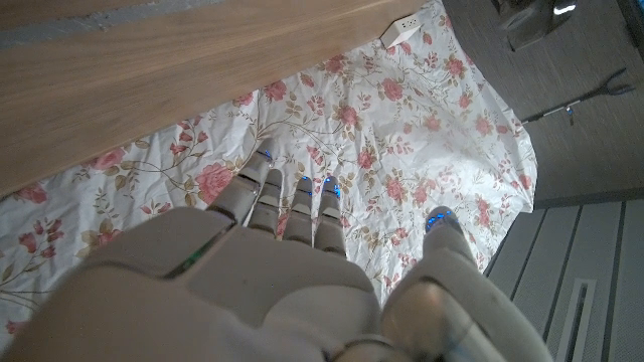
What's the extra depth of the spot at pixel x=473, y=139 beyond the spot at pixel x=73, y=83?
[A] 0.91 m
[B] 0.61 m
B

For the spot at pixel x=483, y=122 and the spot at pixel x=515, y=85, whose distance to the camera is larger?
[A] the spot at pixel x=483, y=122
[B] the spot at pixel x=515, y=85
B

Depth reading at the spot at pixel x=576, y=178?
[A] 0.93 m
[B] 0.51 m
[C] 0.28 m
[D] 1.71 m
D

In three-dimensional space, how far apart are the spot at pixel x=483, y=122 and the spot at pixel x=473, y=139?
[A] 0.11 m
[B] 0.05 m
A

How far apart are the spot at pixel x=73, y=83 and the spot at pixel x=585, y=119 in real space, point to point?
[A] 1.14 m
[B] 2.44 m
B

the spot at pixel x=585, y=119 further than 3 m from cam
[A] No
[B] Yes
A

